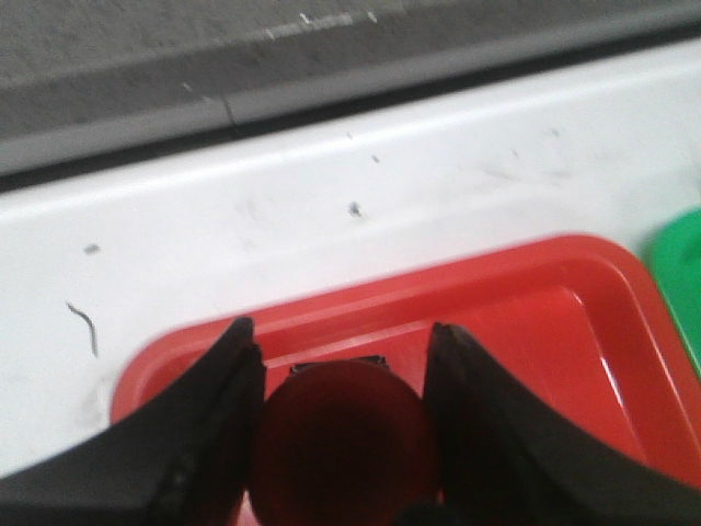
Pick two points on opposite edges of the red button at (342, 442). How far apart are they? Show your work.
Physical size ~ 3.5 cm
Edges: (254, 442), (434, 442)
Size in the image = 434 - 254 = 180 px
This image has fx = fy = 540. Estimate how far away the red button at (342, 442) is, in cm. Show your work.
Depth = focal length * physical size / size in the image = 540 * 3.5 / 180 = 10.5 cm
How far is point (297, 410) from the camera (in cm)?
10.3
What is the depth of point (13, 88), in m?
0.227
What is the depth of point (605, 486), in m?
0.064
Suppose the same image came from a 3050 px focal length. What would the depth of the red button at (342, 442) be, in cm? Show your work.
Depth = focal length * physical size / size in the image = 3050 * 3.5 / 180 = 59.3 cm
